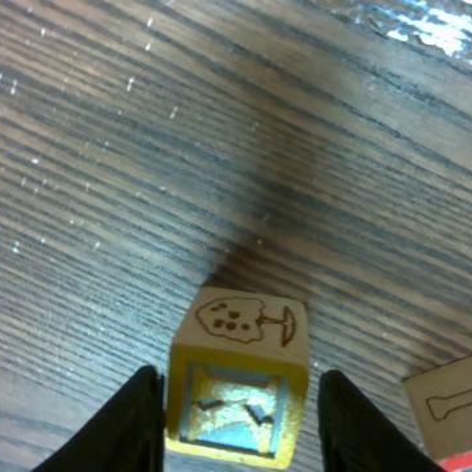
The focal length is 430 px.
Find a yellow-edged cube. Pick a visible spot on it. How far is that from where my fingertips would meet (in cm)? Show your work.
Where the fingertips would meet: pixel (251, 390), depth: about 9.5 cm
Yellow-edged cube: pixel (239, 346), depth: about 9.0 cm
Ahead = object depth - fingertip depth = 9.0 - 9.5 = -0.5 cm
Right of the fingertips: about -0.2 cm
Down from the fingertips: about -1.1 cm
Total distance = sqrt(ahead^2 + right^2 + down^2) = sqrt((-0.5)^2 + (-0.2)^2 + (-1.1)^2) = 1.2 cm
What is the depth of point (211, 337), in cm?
9.2
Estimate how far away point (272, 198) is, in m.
0.111
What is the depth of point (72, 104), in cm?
11.0
